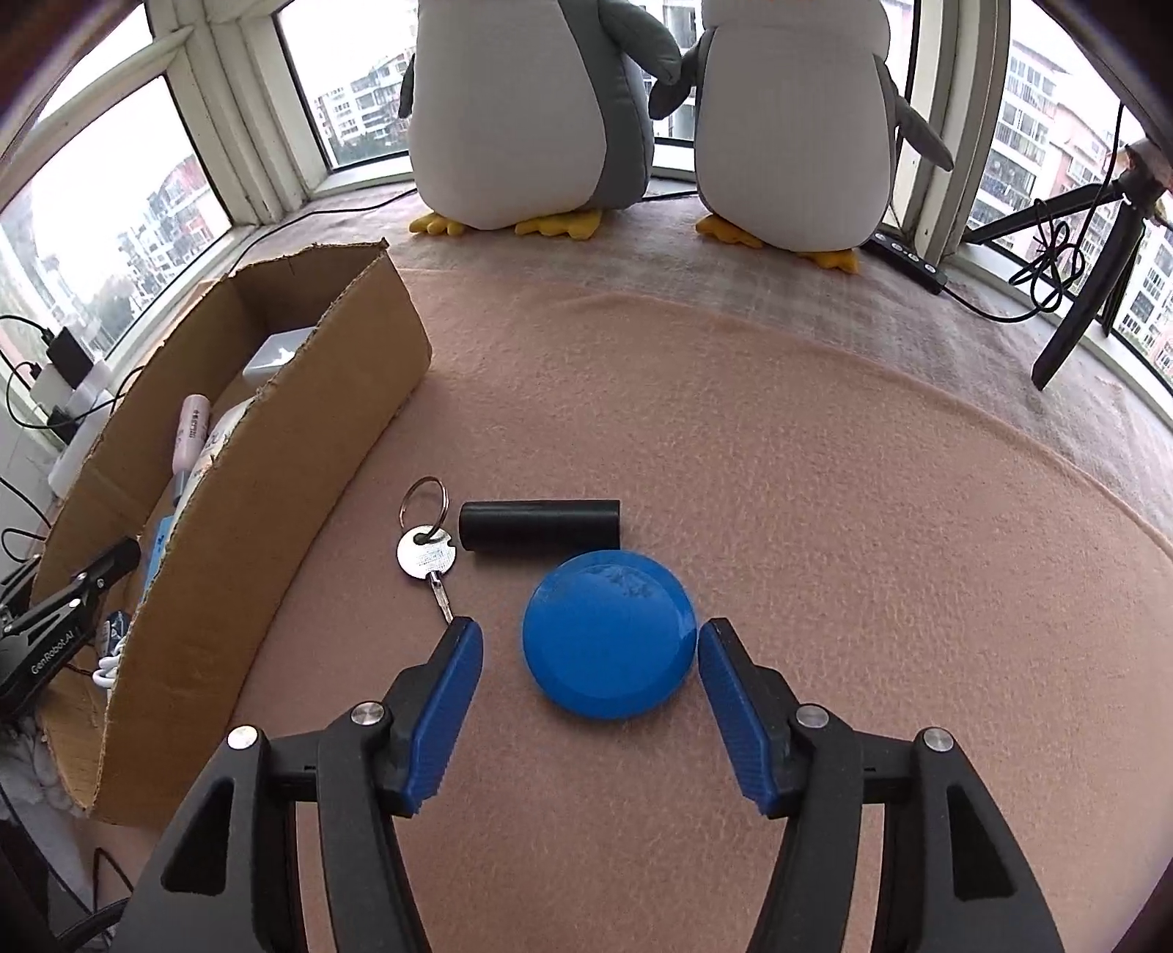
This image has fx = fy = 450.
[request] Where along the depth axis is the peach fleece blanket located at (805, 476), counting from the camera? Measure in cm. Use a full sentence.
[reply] Relative to the camera, the peach fleece blanket located at (805, 476) sits at a depth of 15.4 cm.
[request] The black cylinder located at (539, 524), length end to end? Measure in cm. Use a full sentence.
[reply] The maximum extent of the black cylinder located at (539, 524) is roughly 5.2 cm.
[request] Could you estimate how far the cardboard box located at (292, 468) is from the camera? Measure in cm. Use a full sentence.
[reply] The estimated depth of the cardboard box located at (292, 468) from the camera is 13.3 cm.
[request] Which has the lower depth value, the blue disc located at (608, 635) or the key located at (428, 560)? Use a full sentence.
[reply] Of the blue disc located at (608, 635) and the key located at (428, 560), the shallower in depth is the blue disc.
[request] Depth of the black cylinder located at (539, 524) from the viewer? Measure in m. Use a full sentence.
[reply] The camera sees the black cylinder located at (539, 524) at a depth of 0.141 m.
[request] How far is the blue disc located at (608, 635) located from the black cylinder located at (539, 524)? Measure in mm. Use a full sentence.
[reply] The straight-line distance between the blue disc located at (608, 635) and the black cylinder located at (539, 524) is 42 mm.
